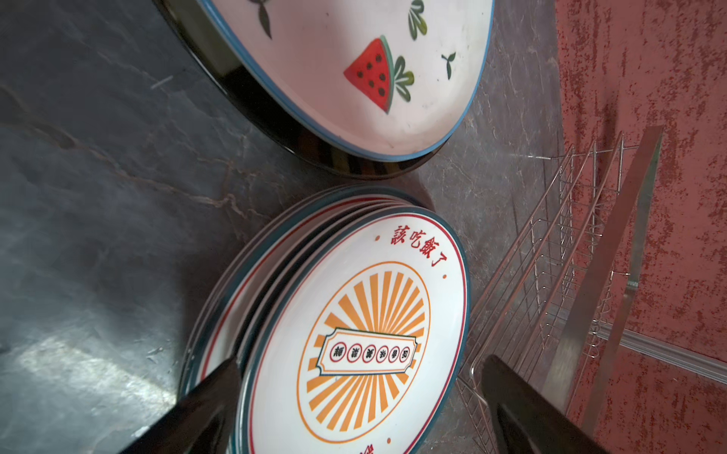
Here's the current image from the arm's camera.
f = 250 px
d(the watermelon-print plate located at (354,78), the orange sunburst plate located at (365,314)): 13 centimetres
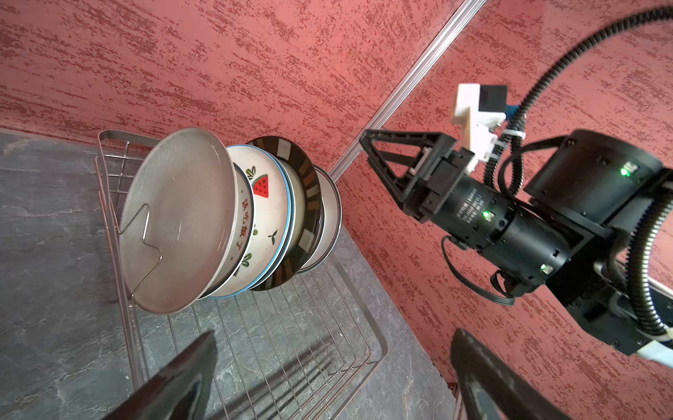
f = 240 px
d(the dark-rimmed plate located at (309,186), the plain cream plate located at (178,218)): 17 centimetres
